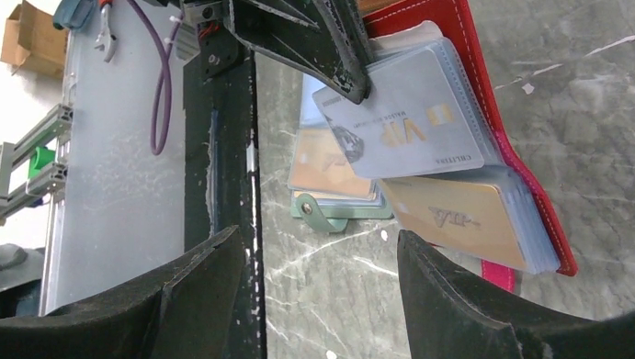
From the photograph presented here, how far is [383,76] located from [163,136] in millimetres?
432

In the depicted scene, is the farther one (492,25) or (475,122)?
(492,25)

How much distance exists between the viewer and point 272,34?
8.22 inches

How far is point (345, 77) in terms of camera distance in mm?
183

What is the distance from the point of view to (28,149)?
878 mm

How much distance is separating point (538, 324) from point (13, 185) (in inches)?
42.85

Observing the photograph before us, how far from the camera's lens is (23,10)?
2.351 m

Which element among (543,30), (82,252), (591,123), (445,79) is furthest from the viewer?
(82,252)

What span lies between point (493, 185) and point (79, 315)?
0.159 metres

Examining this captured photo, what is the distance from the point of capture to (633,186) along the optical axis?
0.690ft

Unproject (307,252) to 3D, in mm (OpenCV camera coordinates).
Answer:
(-8, 64, 350)

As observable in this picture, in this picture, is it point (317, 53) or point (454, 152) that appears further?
point (317, 53)

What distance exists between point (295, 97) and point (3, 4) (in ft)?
9.565

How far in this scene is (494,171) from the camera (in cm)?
17.4

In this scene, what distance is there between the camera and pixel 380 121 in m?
0.189

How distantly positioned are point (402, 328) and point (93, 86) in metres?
0.718

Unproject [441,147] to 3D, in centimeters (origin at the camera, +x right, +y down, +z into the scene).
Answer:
(5.4, -1.4, 17.3)

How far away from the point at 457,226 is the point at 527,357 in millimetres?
172

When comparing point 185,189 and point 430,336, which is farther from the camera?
point 185,189

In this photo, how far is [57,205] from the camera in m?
0.754

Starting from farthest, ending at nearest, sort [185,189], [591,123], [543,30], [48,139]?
[48,139]
[185,189]
[543,30]
[591,123]

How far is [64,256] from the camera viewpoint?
687 millimetres

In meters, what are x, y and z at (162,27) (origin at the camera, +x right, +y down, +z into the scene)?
(-0.226, -0.222, 0.593)
